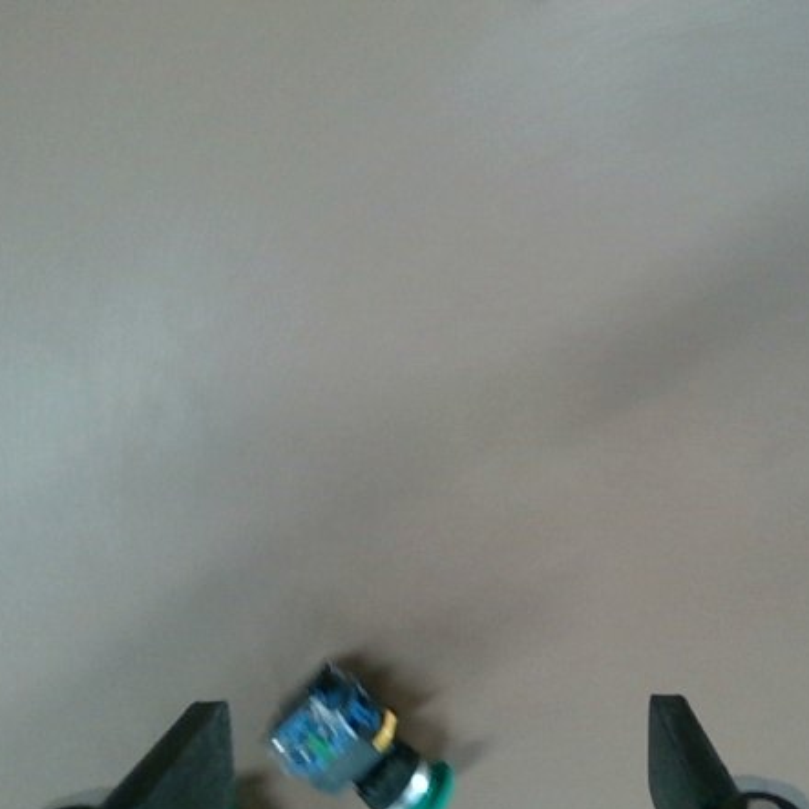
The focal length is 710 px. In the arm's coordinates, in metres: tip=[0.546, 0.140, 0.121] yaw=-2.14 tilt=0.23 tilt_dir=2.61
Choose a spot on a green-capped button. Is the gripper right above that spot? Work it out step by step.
Green-capped button: at (357, 747)
Going straight down, the gripper lands at: (460, 498)
Gap right in the picture ~ -0.045 m
Gap up in the picture ~ -0.099 m
Picture right, in the arm's axes = (cos(yaw), sin(yaw)) = (cos(-2.14), sin(-2.14)) = (-0.539, -0.842)
Picture up, in the arm's axes = (-sin(yaw), cos(yaw)) = (0.842, -0.539)
Move = gap right * picture right + gap up * picture up = -0.045 * (-0.539, -0.842) + (-0.099) * (0.842, -0.539) = (-0.059, 0.091) m
New position = tip + move = (0.546, 0.140) + (-0.059, 0.091) = (0.487, 0.231) m
Distance to move = sqrt((-0.059)**2 + 0.091**2) = 0.108 m
Lined up (within 0.02 m)? 0.108 >= 0.02, so no
